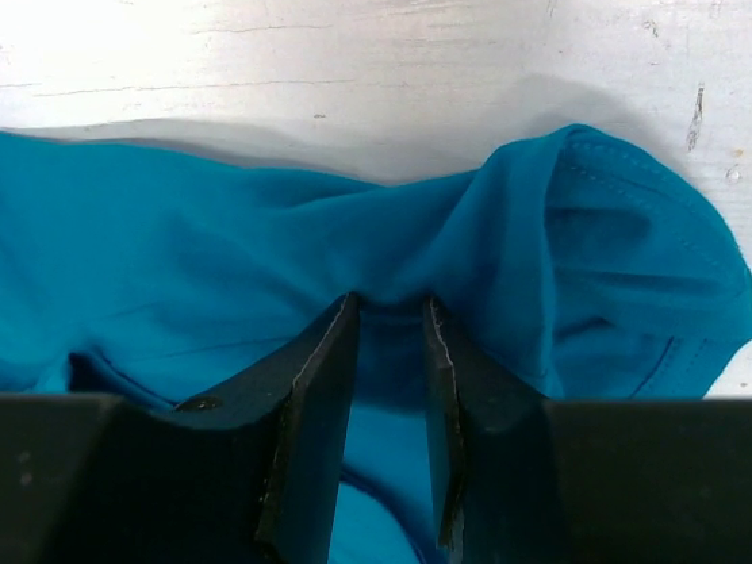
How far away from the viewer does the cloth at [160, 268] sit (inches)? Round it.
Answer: 7 inches
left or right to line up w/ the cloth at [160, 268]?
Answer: Left
